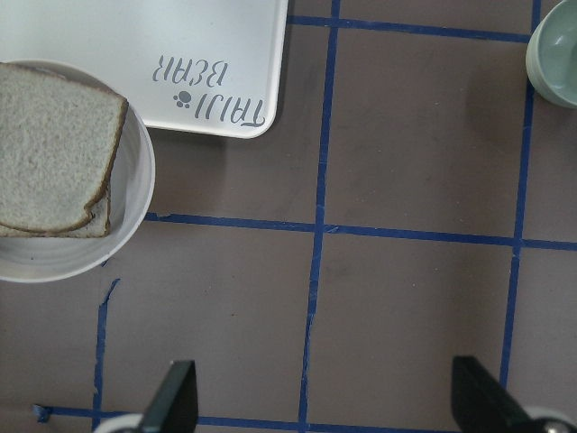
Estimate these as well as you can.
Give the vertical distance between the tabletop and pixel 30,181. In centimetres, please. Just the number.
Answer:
14.0
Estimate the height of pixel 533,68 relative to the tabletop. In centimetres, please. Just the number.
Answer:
3.4
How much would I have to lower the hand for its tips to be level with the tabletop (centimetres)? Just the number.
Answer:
33.4
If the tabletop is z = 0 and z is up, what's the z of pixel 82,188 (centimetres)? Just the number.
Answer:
13.7
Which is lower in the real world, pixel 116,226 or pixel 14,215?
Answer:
pixel 116,226
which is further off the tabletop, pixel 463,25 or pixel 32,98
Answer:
pixel 32,98
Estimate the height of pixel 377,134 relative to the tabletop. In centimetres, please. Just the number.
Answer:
0.0
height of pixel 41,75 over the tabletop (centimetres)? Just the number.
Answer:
14.0
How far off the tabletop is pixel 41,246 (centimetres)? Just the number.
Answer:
9.5
